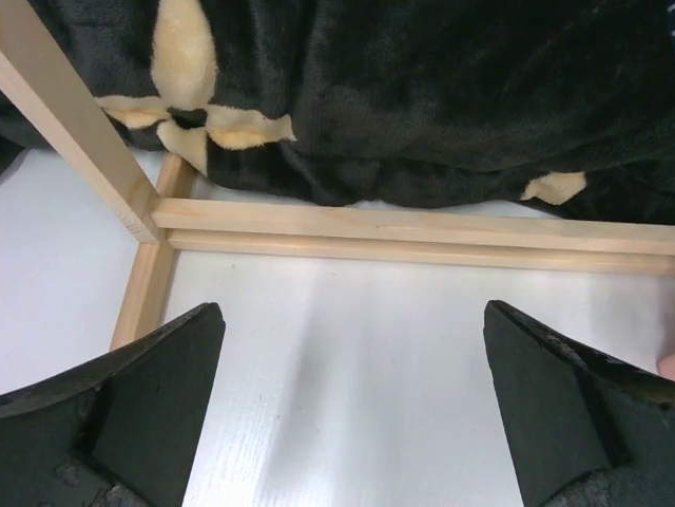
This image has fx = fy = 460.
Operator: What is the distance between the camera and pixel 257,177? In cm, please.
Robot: 28.0cm
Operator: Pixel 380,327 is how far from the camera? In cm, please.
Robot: 26.9cm
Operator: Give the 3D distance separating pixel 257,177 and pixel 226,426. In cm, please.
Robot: 14.3cm
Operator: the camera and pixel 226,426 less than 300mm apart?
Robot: yes
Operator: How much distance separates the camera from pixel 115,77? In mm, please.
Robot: 234mm
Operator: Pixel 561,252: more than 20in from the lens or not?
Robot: no
